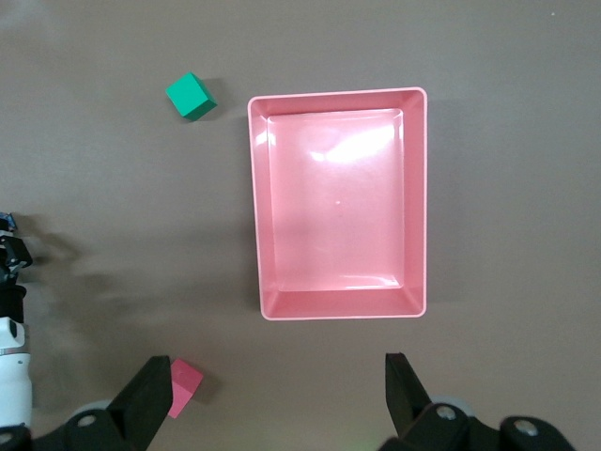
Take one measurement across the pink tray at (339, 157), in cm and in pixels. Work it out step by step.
Real span ≈ 32.6 cm
Opposite edges: (336, 93), (349, 317)
Span in the image = √((349 − 336)² + (317 − 93)²) = 224 px
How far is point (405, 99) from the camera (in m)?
0.53
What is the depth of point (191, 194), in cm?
62.1
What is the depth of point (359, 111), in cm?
58.1
